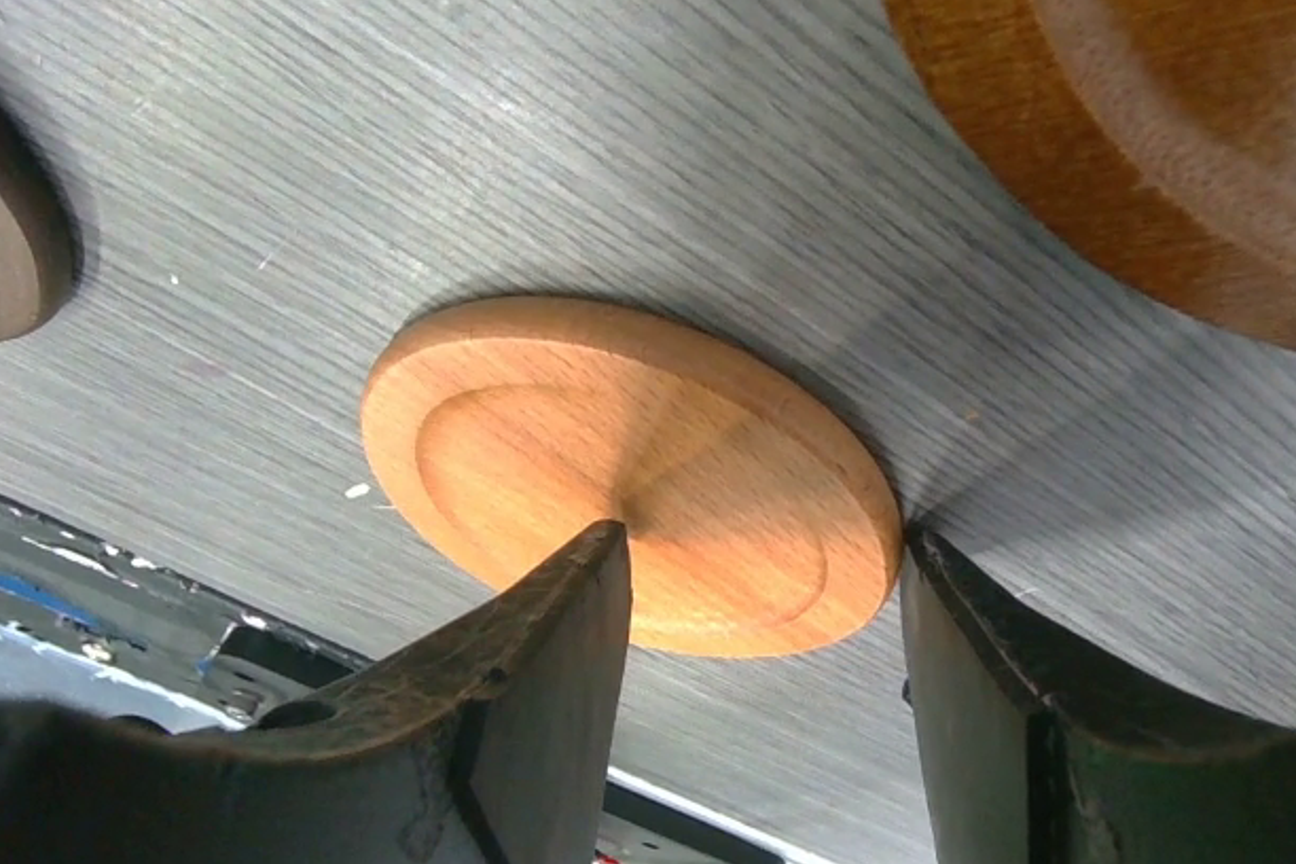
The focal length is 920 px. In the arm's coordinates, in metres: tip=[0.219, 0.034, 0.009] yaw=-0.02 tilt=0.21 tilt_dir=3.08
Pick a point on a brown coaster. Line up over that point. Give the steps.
Brown coaster: pixel (564, 414)
Where the gripper would land: (762, 545)
Error right in the image ≈ -0.029 m
Error up in the image ≈ 0.027 m
Image right, in the arm's axes = (cos(yaw), sin(yaw)) = (cos(-0.02), sin(-0.02)) = (1.000, -0.020)
Image up, in the arm's axes = (-sin(yaw), cos(yaw)) = (0.020, 1.000)
Move = error right × image right + error up × image up = -0.029 × (1.000, -0.020) + 0.027 × (0.020, 1.000) = (-0.028, 0.028) m
Target = tip + move = (0.219, 0.034) + (-0.028, 0.028) = (0.191, 0.062) m
Length of the move = √((-0.028)² + 0.028²) = 0.040 m
Lined up to begin with (within 0.02 m)? 0.040 ≥ 0.02, so no
